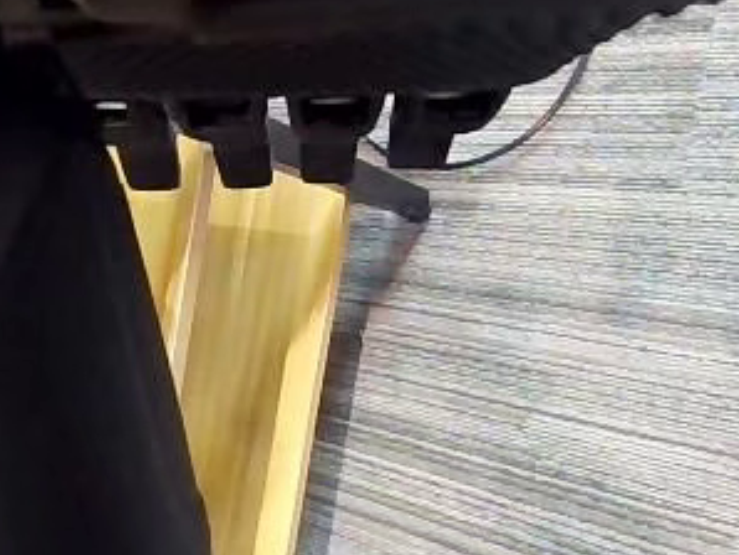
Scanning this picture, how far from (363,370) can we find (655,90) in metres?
0.322

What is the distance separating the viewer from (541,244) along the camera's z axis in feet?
2.076

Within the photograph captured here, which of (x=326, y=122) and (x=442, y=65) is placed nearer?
(x=442, y=65)

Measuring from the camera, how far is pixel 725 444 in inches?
22.34

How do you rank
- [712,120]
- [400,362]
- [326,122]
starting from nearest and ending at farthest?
[326,122] → [712,120] → [400,362]

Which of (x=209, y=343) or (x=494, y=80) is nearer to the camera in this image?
(x=494, y=80)

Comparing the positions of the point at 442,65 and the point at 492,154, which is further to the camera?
the point at 492,154

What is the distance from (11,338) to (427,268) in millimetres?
630

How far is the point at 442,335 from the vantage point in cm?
66.3

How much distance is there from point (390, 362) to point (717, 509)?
262 mm

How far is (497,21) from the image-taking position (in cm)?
5.5

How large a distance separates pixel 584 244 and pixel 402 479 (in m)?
0.247

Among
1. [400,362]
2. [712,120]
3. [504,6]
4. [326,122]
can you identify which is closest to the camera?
[504,6]

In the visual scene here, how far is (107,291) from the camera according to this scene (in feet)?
0.192

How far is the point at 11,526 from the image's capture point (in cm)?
5.0

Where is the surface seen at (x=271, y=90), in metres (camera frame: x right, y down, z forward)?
(-0.009, -0.016, 0.065)

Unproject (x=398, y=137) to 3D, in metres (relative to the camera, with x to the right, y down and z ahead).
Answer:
(0.004, -0.020, 0.110)

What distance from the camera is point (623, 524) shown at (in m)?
0.590

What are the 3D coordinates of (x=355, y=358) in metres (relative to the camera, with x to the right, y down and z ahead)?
(-0.014, 0.074, 0.696)

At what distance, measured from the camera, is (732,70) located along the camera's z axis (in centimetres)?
58.7

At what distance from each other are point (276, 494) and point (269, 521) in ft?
0.076

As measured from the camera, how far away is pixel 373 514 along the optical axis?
2.212ft

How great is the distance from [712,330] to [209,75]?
1.891 ft
